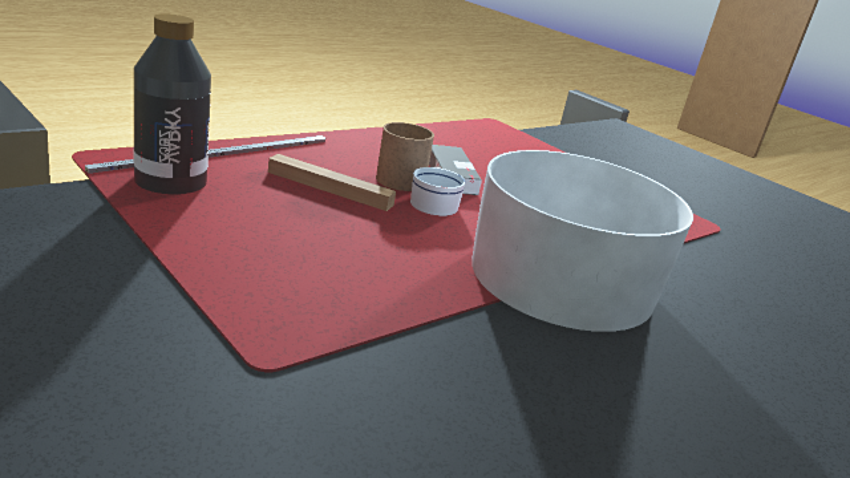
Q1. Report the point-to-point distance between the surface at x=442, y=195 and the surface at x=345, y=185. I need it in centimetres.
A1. ~8.9 centimetres

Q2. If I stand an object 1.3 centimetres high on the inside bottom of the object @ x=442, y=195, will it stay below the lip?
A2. Yes

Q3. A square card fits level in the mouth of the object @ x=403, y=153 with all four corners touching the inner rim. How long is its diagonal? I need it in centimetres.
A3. ~4.7 centimetres

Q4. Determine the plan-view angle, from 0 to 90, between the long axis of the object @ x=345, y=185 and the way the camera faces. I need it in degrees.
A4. ~73 degrees

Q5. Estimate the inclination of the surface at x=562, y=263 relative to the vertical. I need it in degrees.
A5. ~2 degrees

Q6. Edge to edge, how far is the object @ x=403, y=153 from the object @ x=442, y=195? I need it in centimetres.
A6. ~0.9 centimetres

